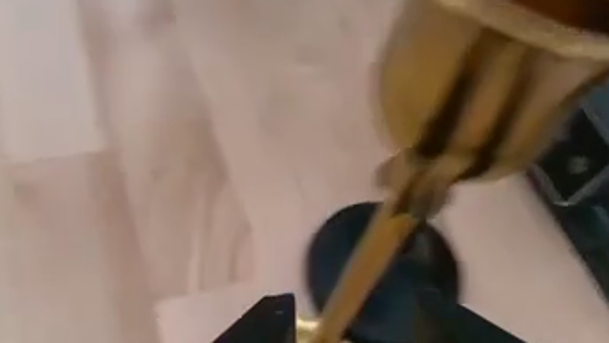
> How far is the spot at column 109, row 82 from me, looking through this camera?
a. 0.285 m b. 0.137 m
a
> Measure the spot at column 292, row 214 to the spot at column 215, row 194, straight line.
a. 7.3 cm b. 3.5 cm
b
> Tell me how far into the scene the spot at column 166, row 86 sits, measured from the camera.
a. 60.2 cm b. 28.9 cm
b
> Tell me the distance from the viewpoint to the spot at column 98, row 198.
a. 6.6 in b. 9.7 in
b
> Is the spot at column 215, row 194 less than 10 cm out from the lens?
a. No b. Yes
a
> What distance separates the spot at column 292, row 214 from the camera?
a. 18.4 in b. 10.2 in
b
